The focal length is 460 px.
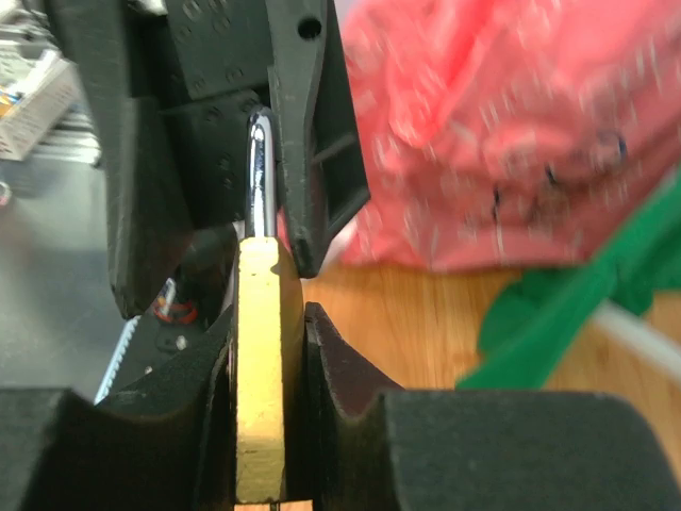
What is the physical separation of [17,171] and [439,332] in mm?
744

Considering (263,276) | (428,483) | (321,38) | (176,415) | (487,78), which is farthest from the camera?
(487,78)

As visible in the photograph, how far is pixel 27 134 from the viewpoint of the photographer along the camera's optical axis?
76.2cm

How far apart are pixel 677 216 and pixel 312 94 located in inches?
11.23

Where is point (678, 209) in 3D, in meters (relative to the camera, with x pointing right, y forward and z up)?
(0.210, 0.304, 0.029)

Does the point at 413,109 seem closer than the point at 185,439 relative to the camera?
No

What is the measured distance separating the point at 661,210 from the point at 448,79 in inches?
8.60

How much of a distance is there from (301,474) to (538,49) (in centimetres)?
43.7

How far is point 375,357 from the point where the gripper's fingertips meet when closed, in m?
0.455

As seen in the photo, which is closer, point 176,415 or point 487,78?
point 176,415

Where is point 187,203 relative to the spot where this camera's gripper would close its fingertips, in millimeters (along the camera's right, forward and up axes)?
(-42, 32, 40)

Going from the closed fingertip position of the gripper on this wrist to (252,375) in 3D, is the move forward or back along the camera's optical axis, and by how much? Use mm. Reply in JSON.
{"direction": "back", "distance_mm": 61}

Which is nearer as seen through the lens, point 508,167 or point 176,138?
point 176,138

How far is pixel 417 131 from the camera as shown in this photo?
447mm

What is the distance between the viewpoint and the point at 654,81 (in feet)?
1.536

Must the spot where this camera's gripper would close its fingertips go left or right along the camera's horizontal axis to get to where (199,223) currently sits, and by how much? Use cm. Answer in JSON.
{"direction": "left", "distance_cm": 3.8}

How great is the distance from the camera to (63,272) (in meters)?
0.617

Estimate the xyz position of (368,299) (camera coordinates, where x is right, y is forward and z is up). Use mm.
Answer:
(37, 643, -61)

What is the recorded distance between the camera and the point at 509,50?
1.367 feet

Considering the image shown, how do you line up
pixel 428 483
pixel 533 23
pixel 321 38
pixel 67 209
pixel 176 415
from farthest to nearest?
pixel 67 209 > pixel 533 23 > pixel 321 38 > pixel 176 415 > pixel 428 483

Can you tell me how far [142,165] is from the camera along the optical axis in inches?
5.29

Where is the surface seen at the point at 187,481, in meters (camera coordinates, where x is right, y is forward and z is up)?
(-0.024, 0.071, -0.036)

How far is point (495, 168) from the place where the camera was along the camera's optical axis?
1.652 feet

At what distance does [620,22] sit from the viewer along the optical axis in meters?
0.404

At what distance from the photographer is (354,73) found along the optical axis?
451mm

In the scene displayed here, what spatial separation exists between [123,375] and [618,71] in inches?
23.64

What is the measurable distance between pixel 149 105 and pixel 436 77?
1.128 feet
